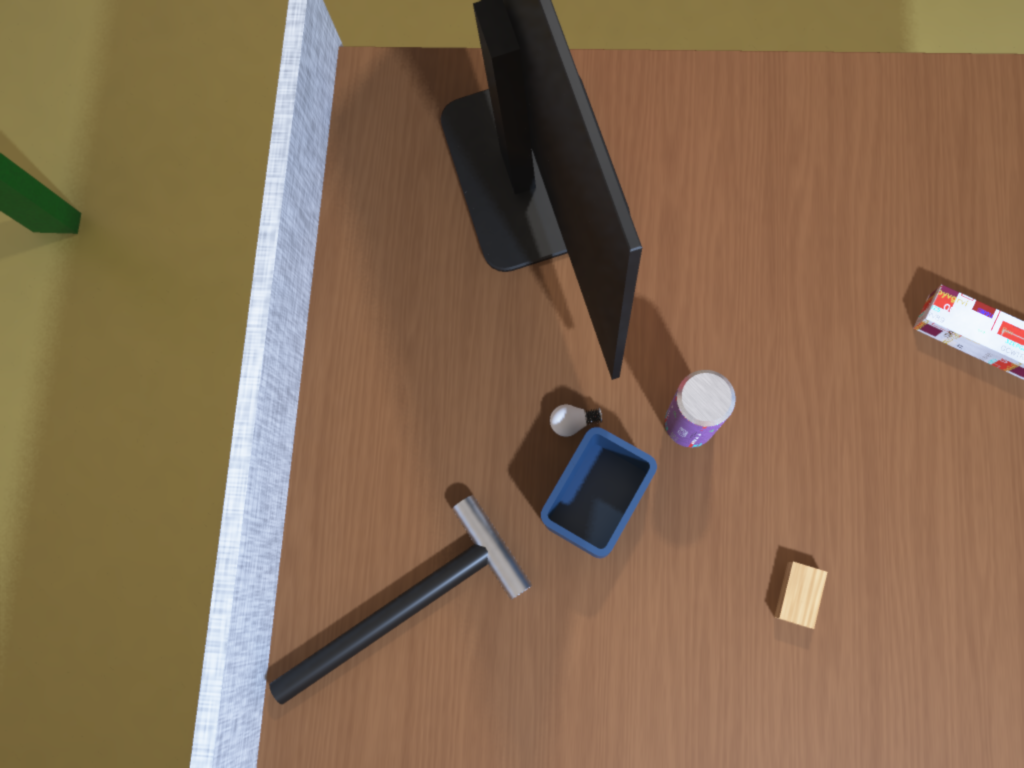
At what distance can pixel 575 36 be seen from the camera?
207.0cm

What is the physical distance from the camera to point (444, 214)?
1.031 metres

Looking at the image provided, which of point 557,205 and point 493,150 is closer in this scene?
point 557,205

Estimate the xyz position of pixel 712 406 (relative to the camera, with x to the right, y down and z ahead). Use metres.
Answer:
(0.182, 0.020, 0.825)

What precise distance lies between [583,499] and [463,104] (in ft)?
1.554

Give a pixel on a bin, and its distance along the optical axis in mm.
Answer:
[598,492], 946 mm

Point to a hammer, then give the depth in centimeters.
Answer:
[413,600], 91.4 centimeters

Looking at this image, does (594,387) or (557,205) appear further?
(594,387)

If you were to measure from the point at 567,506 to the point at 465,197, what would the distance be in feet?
1.196

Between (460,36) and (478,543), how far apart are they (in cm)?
151.8

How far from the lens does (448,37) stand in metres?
2.095

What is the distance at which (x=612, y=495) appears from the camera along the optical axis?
944 millimetres

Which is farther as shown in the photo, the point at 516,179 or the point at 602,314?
the point at 516,179

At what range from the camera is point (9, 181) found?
5.927 ft

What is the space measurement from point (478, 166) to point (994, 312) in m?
0.567

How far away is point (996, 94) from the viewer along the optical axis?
1.012m

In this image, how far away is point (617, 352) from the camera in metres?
0.781

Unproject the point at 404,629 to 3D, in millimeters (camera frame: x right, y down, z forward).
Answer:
(-111, 253, 933)

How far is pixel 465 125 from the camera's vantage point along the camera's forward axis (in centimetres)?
104.2
